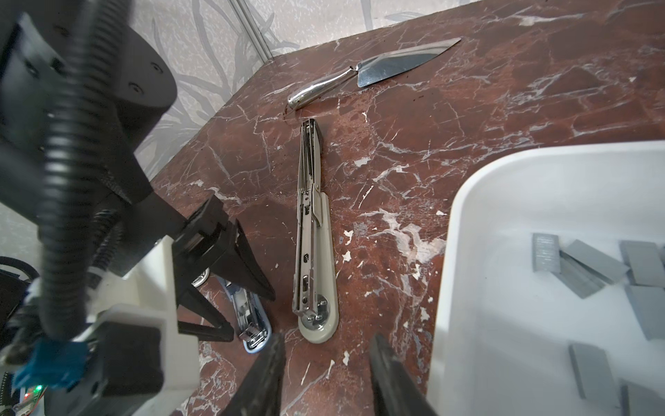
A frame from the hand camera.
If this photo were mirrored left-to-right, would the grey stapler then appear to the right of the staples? yes
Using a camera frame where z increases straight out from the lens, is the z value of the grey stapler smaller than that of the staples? no
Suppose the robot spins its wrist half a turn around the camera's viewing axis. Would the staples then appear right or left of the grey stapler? left
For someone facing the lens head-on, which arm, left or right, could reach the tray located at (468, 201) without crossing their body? left
